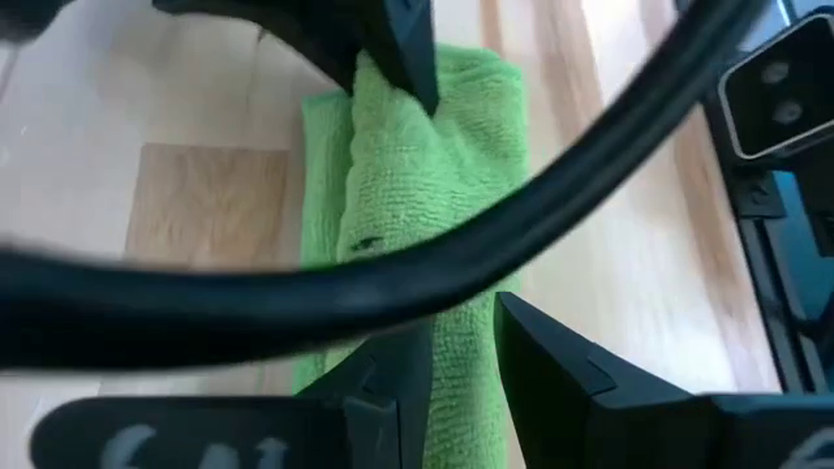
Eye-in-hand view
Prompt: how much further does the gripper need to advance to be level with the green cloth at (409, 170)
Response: About 2.2 centimeters.

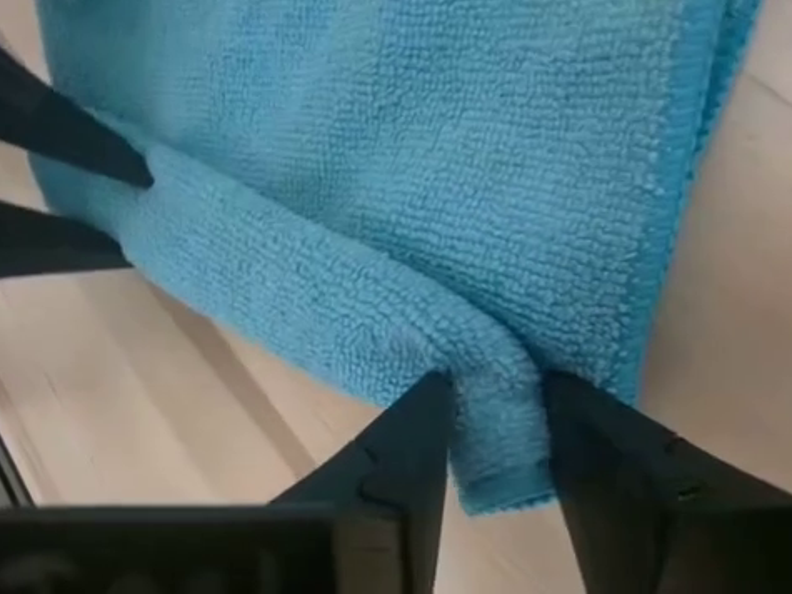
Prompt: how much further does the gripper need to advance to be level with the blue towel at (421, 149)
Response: About 2.3 centimeters.

